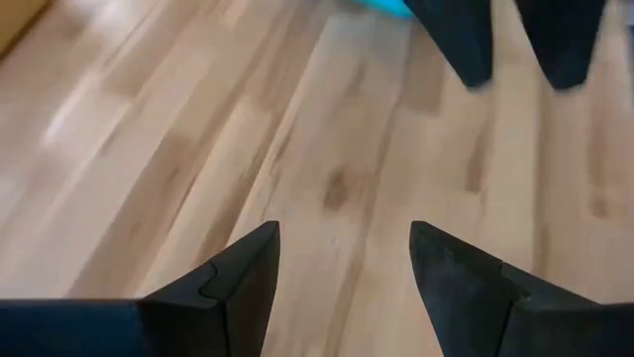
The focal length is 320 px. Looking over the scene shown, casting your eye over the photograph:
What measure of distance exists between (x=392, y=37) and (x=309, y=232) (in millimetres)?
225

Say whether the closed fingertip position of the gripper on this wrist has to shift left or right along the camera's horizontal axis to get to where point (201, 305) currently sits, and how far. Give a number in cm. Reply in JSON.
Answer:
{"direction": "left", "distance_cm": 3.0}

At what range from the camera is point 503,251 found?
24.2 cm

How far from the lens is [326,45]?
1.061 feet

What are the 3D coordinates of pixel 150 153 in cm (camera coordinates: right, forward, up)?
(-13.9, 26.3, 2.3)

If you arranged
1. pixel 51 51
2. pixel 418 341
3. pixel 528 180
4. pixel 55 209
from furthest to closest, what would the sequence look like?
pixel 51 51 > pixel 528 180 > pixel 55 209 > pixel 418 341

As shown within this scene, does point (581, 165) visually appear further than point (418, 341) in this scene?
Yes

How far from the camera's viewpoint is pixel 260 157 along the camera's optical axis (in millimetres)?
266

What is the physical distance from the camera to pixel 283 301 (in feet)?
0.723

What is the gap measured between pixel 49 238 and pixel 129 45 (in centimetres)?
19.3

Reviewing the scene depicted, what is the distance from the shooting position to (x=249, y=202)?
249 millimetres

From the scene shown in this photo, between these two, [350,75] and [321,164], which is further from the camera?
[350,75]

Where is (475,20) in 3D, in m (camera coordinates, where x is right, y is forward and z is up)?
(0.063, 0.128, 0.065)

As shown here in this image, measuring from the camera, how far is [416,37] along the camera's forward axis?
1.096ft

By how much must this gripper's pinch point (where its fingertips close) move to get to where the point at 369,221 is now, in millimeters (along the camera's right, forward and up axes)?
(29, 138, -12)

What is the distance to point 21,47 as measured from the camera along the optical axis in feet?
0.997

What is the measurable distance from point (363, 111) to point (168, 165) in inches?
6.77

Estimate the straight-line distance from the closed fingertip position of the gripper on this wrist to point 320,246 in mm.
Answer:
131

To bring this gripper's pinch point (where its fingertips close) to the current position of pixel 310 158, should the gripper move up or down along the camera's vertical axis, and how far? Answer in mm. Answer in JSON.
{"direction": "up", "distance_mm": 38}

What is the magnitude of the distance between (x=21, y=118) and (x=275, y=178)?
226mm

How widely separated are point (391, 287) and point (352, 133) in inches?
5.12

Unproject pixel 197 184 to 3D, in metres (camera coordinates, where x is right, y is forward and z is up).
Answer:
(-0.096, 0.253, -0.003)

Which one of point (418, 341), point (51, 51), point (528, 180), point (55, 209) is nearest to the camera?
point (418, 341)

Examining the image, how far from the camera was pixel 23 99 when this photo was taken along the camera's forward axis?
0.917ft

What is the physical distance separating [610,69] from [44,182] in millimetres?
534

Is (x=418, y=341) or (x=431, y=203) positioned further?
(x=431, y=203)

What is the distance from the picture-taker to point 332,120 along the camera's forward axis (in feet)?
0.935
